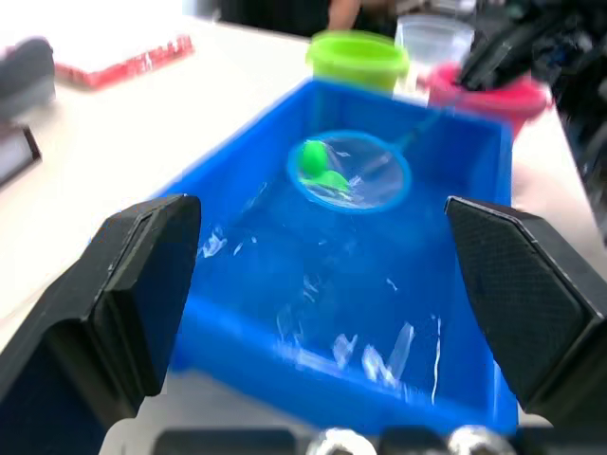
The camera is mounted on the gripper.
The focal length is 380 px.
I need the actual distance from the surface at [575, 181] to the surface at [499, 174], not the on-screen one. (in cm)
23.3 cm.
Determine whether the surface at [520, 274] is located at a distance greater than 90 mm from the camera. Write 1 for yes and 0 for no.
0
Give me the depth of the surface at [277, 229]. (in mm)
279 mm.
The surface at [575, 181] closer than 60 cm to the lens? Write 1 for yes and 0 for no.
1
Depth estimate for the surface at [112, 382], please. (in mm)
61 mm.
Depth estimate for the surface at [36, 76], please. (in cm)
41.5 cm.
